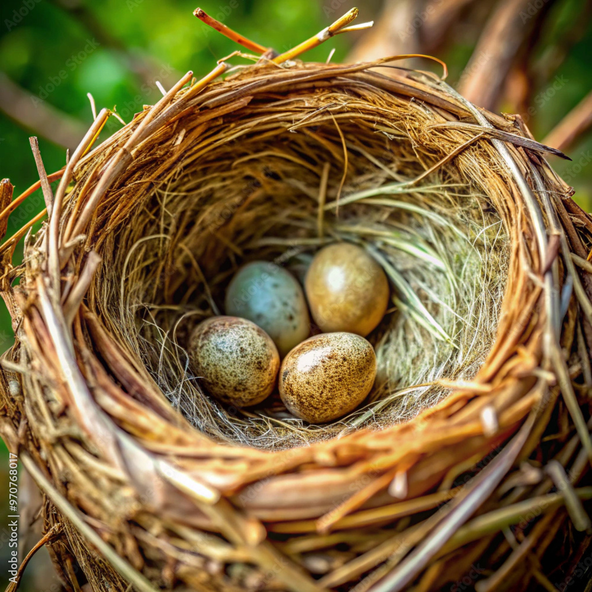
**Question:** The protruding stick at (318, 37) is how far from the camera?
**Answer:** about 16.7 cm

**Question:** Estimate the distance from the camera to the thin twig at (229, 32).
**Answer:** about 17.2 cm

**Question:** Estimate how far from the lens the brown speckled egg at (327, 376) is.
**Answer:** about 17.2 cm

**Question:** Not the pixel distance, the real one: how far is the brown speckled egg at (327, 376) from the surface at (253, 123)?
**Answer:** about 6.0 cm

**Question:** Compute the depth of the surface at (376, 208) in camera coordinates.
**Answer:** about 19.9 cm

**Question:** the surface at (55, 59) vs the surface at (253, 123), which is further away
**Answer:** the surface at (55, 59)

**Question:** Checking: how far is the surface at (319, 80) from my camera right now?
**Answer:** about 17.5 cm

